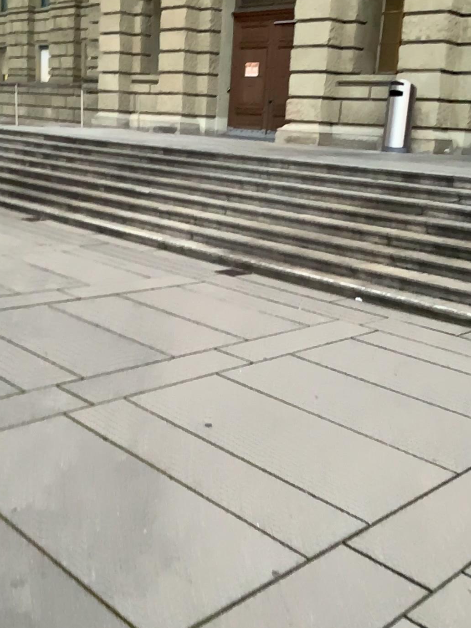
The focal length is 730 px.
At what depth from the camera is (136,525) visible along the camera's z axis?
9.49 ft

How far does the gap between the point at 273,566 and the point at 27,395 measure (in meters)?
1.99

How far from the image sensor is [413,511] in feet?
10.5

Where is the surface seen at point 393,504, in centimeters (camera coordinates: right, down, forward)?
(69, 84, 324)

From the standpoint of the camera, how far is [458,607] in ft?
8.42

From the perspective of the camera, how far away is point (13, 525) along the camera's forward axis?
2.81 m

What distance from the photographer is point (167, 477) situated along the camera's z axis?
10.9 feet

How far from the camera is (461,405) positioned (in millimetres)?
4502

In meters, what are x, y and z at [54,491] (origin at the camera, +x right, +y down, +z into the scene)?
(-0.77, 0.76, 3.09)

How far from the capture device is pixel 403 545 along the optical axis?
9.57 feet

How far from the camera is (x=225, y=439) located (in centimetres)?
377

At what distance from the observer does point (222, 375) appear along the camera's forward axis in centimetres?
476

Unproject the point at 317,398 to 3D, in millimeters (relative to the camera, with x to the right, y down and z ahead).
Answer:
(501, 520, 4459)
